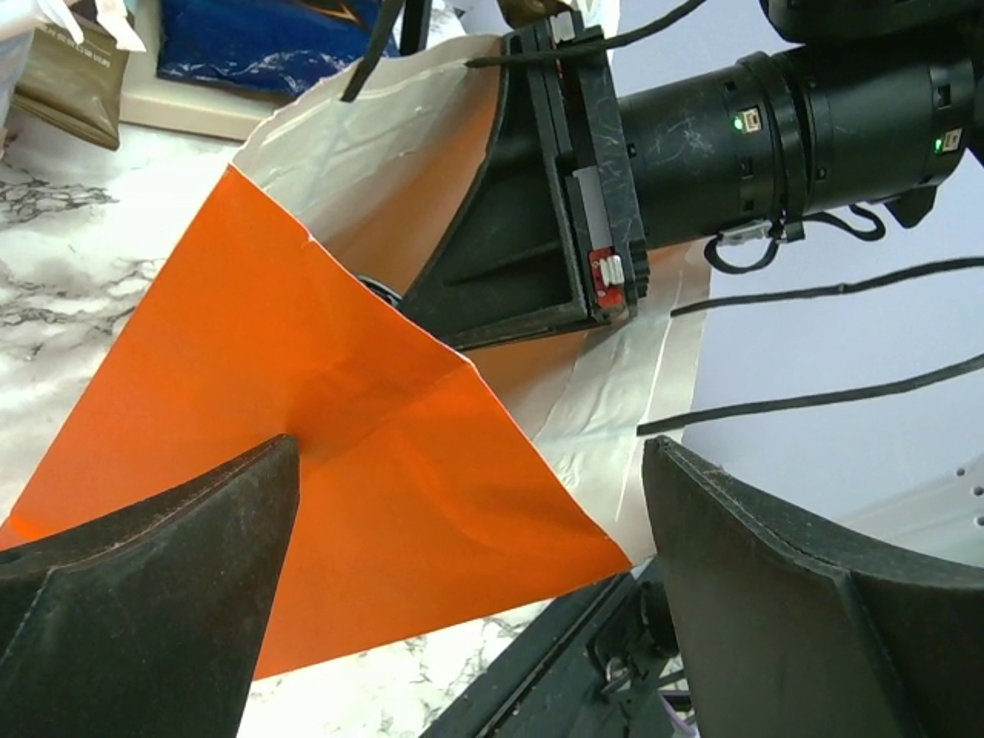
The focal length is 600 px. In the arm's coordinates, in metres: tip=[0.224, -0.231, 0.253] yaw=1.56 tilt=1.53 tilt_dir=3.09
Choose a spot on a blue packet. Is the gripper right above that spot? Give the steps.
Blue packet: at (274, 46)
Where the gripper would land: (147, 629)
Error right in the picture ≈ -0.063 m (measured parallel to the ground, though from here the point appears right of the landing spot)
Error up in the picture ≈ 0.369 m
Picture right, in the arm's axes = (cos(yaw), sin(yaw)) = (cos(1.56), sin(1.56)) = (0.011, 1.000)
Picture up, in the arm's axes = (-sin(yaw), cos(yaw)) = (-1.000, 0.011)
Move = error right · picture right + error up · picture up = -0.063 · (0.011, 1.000) + 0.369 · (-1.000, 0.011) = (-0.370, -0.059) m
New position = tip + move = (0.224, -0.231) + (-0.370, -0.059) = (-0.146, -0.290) m
Length of the move = √((-0.370)² + (-0.059)²) = 0.375 m
Lined up (within 0.02 m)? 0.375 ≥ 0.02, so no
